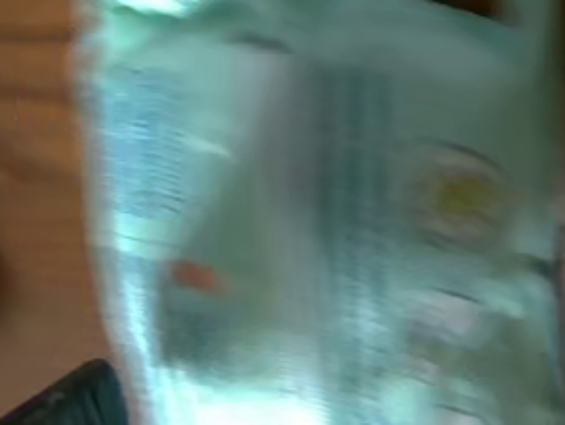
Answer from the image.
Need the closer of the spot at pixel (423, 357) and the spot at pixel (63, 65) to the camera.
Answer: The spot at pixel (423, 357), it seems.
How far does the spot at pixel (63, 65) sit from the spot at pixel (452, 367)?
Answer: 11.3 centimetres
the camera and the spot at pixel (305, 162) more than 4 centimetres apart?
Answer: yes
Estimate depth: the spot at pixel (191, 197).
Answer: I'd say 10.5 centimetres.
